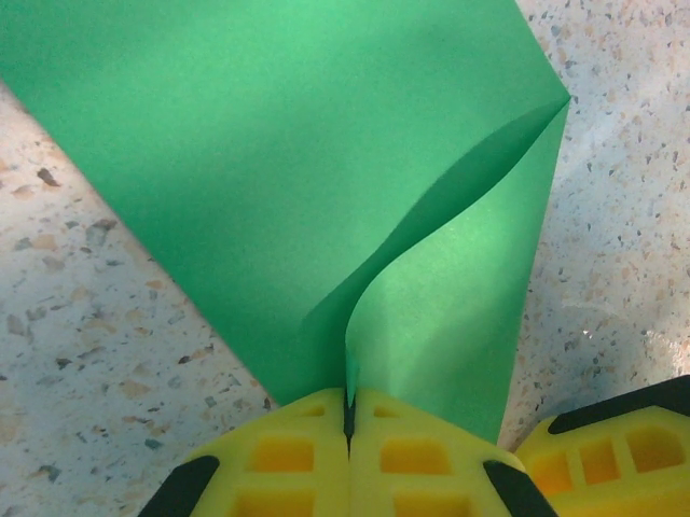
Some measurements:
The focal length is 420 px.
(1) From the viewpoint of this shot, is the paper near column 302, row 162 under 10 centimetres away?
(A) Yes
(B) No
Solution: A
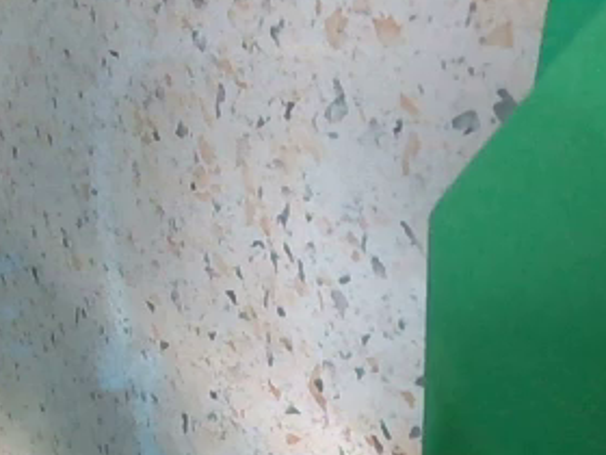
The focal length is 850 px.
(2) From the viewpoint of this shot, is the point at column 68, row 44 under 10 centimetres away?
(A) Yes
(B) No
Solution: B
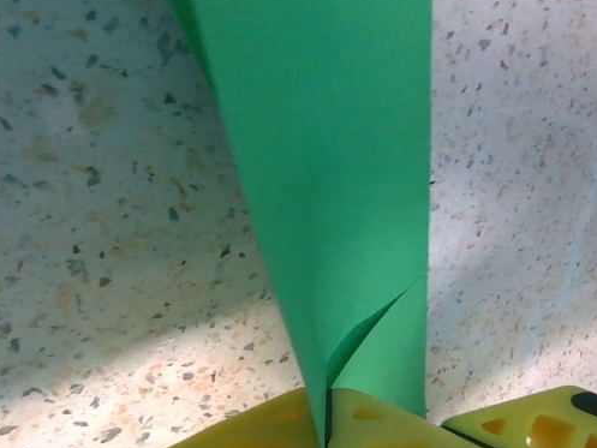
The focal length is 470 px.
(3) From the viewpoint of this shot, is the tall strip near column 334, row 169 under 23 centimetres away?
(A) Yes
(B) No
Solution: A
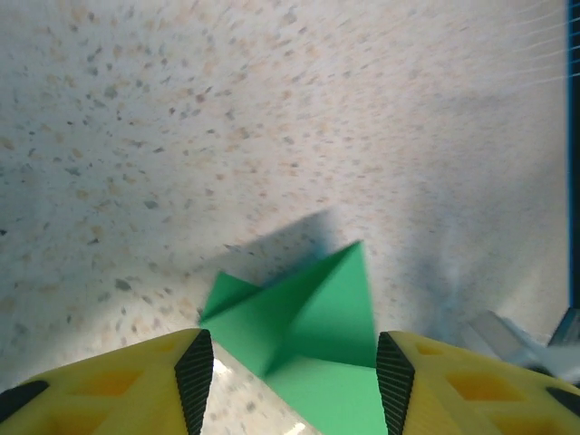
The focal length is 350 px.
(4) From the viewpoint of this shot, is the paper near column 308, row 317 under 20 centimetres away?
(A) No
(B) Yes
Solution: B
